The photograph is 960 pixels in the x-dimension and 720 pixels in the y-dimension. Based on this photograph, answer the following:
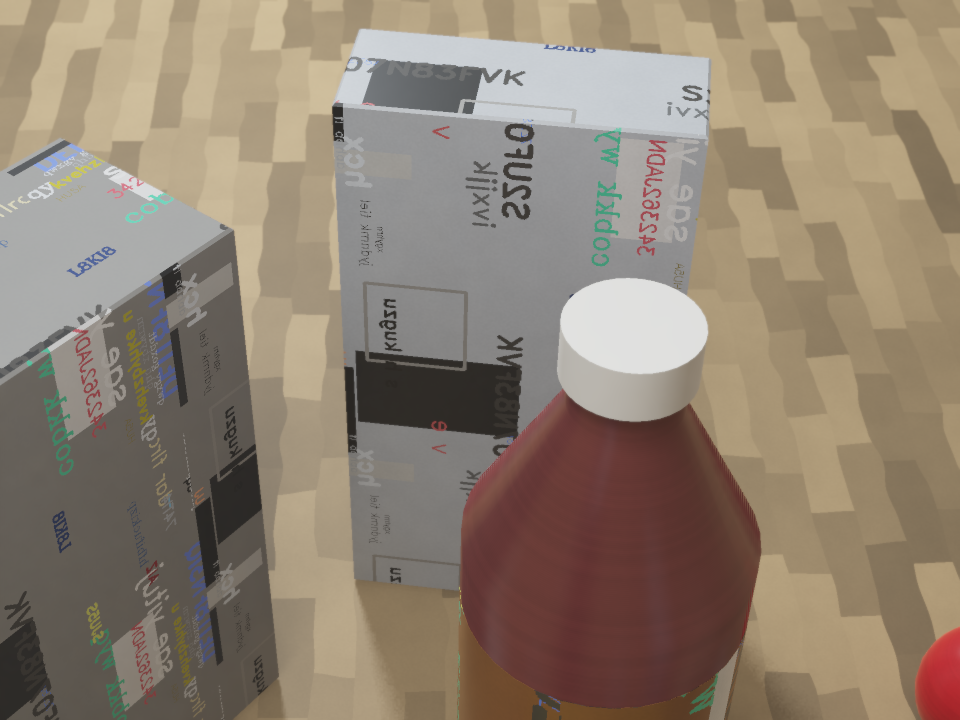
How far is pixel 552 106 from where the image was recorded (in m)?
0.416

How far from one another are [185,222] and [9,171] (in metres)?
0.051

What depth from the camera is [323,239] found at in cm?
68.1

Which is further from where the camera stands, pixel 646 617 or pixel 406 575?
pixel 406 575

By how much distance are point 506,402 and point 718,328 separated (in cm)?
18.9

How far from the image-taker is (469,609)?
36.7 cm

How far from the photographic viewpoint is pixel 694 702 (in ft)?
1.194

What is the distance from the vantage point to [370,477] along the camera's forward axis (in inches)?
19.92

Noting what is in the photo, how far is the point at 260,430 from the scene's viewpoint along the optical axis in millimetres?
593

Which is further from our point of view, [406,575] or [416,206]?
[406,575]

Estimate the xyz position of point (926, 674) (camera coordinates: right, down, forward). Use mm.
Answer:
(134, 94, 480)

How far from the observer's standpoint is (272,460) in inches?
22.91

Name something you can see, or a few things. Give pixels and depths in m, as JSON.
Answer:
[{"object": "box", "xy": [487, 252], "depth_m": 0.441}]

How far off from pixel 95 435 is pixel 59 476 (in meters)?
0.013

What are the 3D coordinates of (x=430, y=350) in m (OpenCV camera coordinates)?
(-0.014, -0.003, 0.467)

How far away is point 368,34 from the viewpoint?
442 millimetres

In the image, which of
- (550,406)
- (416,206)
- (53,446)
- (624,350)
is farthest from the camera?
(416,206)

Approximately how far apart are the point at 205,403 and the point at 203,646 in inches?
3.48
